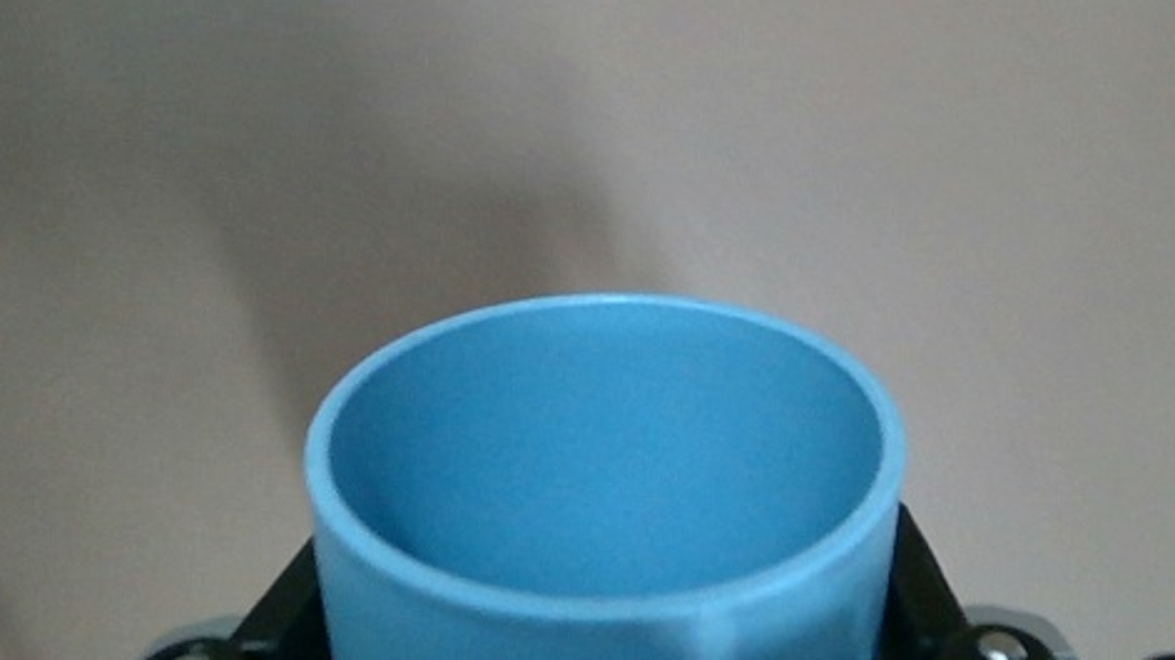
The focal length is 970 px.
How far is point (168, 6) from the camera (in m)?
0.221
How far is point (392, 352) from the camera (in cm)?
14.8
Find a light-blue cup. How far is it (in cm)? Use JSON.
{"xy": [606, 511], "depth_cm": 17.4}
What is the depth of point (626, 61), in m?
0.243
